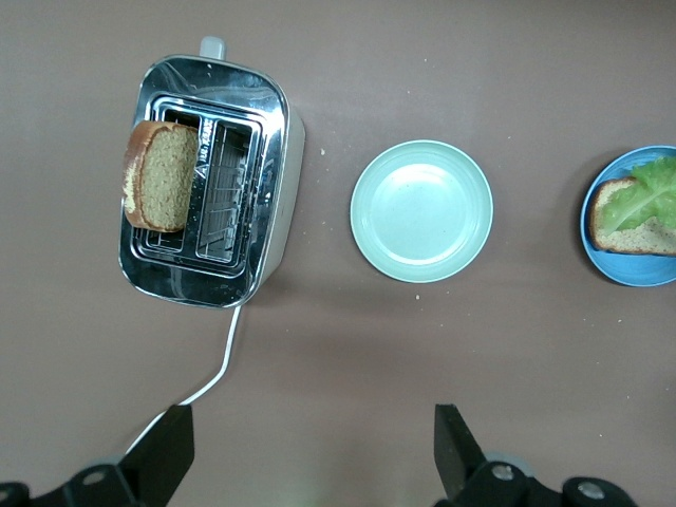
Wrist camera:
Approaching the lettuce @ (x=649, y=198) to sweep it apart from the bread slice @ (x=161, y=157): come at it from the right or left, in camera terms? left
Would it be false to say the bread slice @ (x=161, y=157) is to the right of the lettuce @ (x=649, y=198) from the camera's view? yes
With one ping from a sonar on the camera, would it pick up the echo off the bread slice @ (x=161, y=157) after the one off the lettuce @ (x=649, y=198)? no
